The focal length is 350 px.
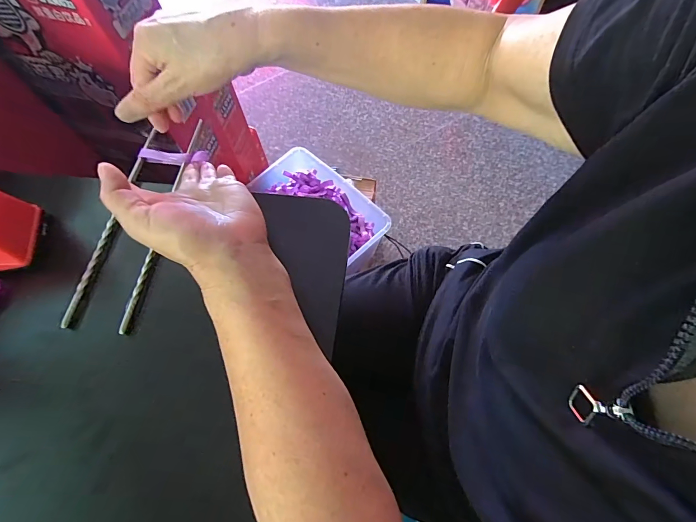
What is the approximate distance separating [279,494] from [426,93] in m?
0.329

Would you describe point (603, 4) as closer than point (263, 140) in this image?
Yes

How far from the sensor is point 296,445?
0.637 feet

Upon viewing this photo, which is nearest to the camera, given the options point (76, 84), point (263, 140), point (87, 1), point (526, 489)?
point (526, 489)

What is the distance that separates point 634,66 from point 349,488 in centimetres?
27.6

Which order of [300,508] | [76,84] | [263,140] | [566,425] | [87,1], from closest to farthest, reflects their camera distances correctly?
[300,508], [566,425], [87,1], [76,84], [263,140]

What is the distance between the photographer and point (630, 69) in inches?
7.64

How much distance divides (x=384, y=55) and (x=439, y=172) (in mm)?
1030

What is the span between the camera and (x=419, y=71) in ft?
1.004

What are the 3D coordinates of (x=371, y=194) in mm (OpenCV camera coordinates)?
(60, -171, 910)

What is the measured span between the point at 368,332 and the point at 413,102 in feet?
0.869

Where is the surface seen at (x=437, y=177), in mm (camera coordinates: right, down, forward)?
(319, -299, 1261)

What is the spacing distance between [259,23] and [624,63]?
23.5 cm

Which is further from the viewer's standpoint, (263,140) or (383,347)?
(263,140)

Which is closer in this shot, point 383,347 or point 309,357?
point 309,357

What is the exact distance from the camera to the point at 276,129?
1.387 metres

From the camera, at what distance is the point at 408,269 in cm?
51.1

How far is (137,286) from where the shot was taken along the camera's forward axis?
295 mm

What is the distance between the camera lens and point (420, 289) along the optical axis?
0.480 m

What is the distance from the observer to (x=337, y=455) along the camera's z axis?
0.643 ft

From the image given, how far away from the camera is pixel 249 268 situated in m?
0.236

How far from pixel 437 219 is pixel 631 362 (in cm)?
103.9

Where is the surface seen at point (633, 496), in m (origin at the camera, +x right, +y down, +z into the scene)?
(0.133, 0.109, 0.164)
